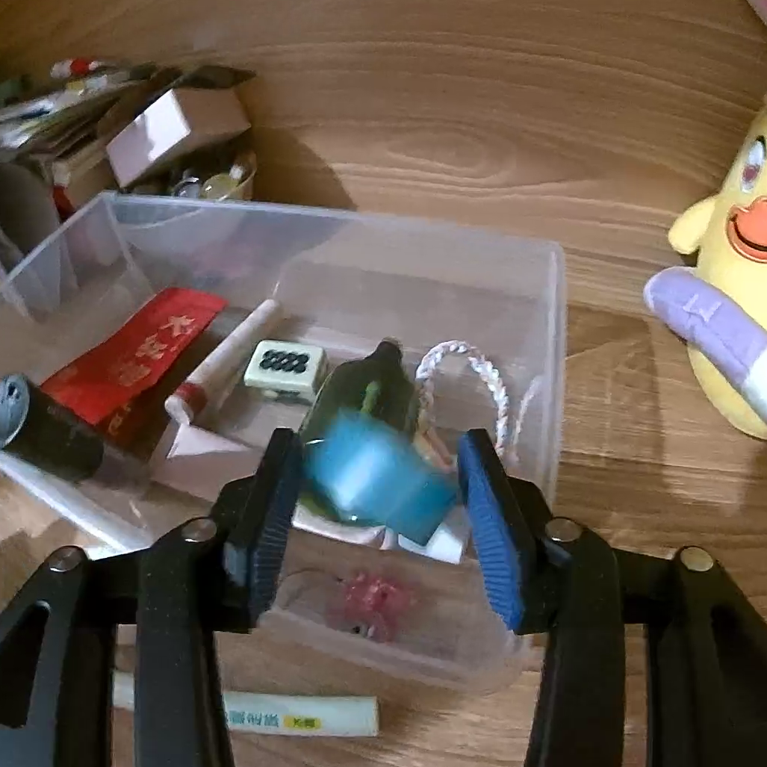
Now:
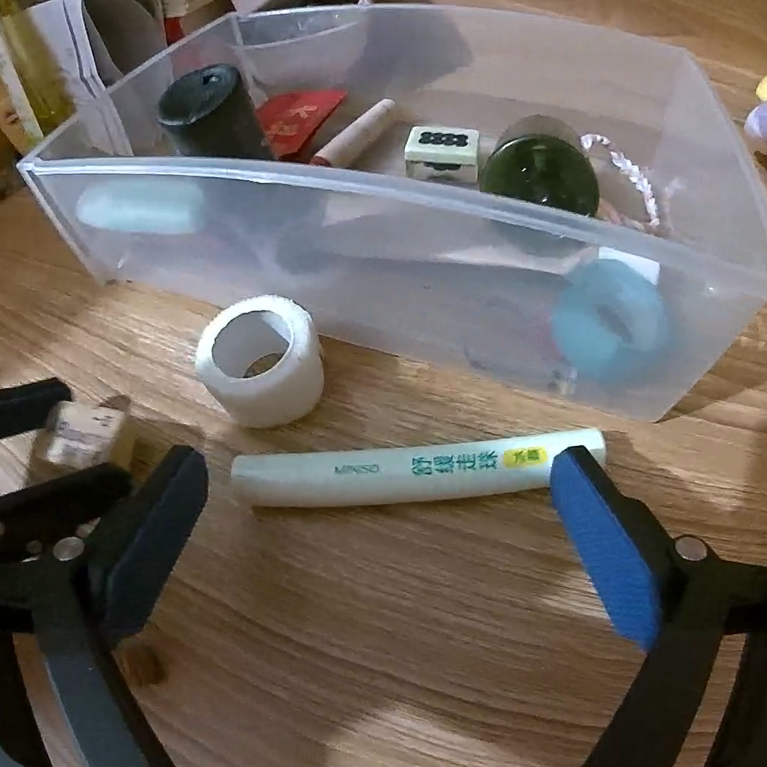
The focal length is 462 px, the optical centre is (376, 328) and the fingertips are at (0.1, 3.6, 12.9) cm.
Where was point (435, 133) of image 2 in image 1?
[278, 352]
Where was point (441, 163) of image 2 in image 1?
[281, 390]
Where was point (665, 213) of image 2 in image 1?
[513, 440]
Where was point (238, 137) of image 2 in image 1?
[44, 449]
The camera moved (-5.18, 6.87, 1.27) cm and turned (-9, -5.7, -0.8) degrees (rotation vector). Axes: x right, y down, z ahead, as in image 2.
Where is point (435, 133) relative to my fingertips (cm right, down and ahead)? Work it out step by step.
Match in image 1: (278, 352)
Lens distortion: too large to triangulate
Depth by eye ≈ 20.4 cm
Right of the camera ≈ 2.8 cm
Down from the camera ≈ -9.3 cm
Offset = (right, down, depth) − fingertips = (2.8, -9.3, 20.4) − (0.1, 3.6, 12.9) = (2.7, -12.9, 7.5) cm
Would the fingertips close on that exact spot? no
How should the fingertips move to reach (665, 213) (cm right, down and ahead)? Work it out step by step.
Match in image 1: (513, 440)
Lens distortion: too large to triangulate
Depth by eye ≈ 17.4 cm
Right of the camera ≈ 13.1 cm
Down from the camera ≈ -5.2 cm
Offset = (right, down, depth) − fingertips = (13.1, -5.2, 17.4) − (0.1, 3.6, 12.9) = (13.0, -8.8, 4.5) cm
Would the fingertips close on that exact spot? no
